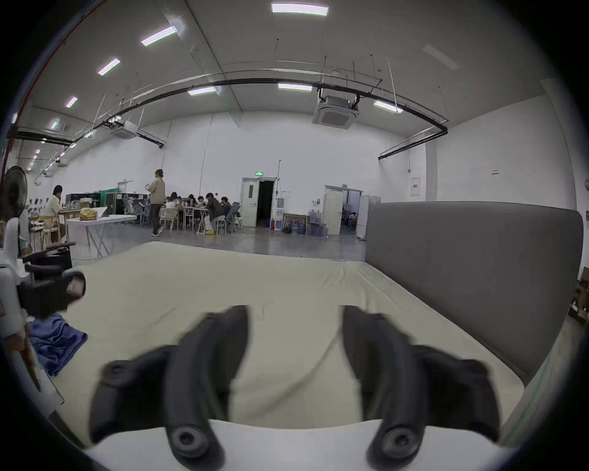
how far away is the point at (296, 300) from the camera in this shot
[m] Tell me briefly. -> Close to 0.70 meters.
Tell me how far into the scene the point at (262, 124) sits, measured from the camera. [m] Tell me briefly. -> Somewhere near 6.66 meters.
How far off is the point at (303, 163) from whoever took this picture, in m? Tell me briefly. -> Its depth is about 7.08 meters.
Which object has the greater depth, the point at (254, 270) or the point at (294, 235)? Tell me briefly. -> It's the point at (294, 235).
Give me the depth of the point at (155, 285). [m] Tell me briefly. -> It's about 0.61 meters away.
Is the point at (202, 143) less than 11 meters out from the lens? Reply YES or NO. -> YES
